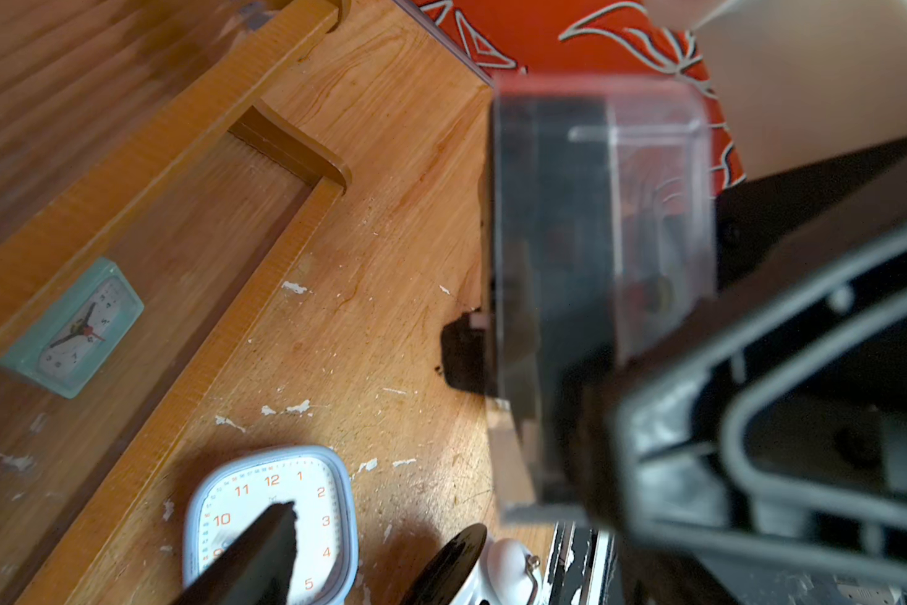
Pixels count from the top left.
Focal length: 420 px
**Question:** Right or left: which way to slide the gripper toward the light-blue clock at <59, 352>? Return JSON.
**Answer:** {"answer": "left"}

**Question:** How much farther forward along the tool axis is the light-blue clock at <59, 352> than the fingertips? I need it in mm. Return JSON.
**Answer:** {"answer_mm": 103}

